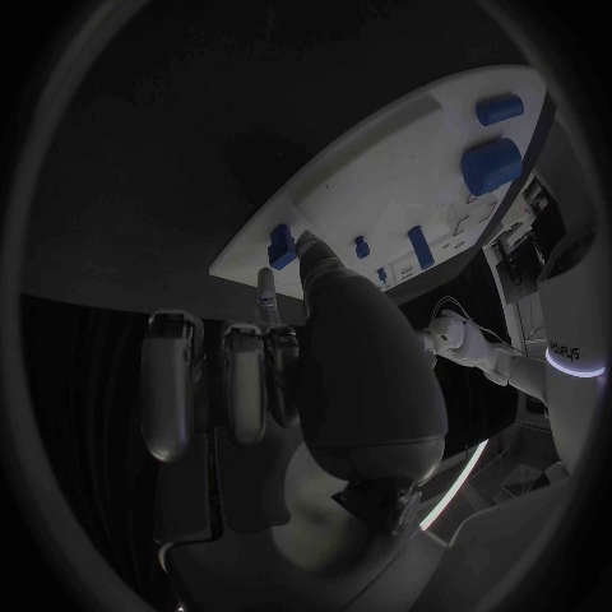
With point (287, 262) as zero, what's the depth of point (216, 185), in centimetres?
-4.1 cm

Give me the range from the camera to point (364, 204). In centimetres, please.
11.6 cm

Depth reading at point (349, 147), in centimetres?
8.4 cm

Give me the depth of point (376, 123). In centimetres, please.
7.4 cm

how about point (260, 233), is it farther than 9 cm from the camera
Yes

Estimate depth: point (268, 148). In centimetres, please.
8.5 cm

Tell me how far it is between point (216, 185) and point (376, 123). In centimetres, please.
10.7 cm

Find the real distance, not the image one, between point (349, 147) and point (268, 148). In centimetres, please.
4.9 cm

